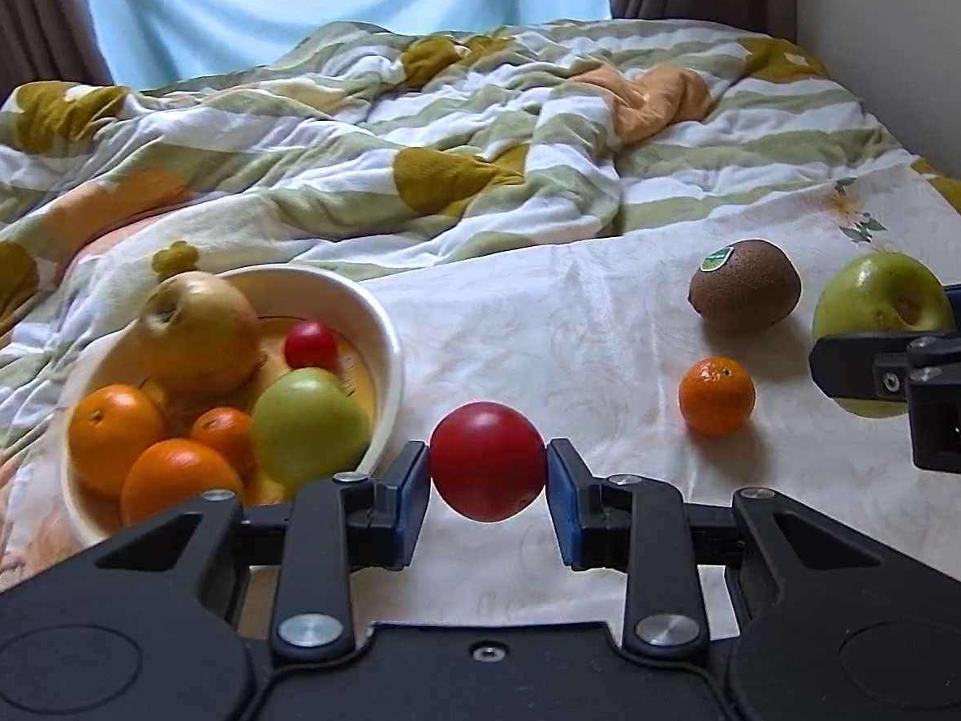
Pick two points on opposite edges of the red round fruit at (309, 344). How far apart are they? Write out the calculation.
True size ≈ 2.9 cm
Endpoints: (283, 343), (338, 346)
Size in the image = √((338 − 283)² + (346 − 343)²) = 55 px
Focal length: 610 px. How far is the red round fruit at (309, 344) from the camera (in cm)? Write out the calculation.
Distance = focal length × true size ÷ size in the image = 610 × 2.9 ÷ 55 = 32.2 cm
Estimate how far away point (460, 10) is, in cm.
136.9
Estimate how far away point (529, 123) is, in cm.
84.3
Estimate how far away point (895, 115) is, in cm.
91.7
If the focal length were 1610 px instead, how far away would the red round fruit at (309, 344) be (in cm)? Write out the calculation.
Distance = focal length × true size ÷ size in the image = 1610 × 2.9 ÷ 55 = 84.9 cm
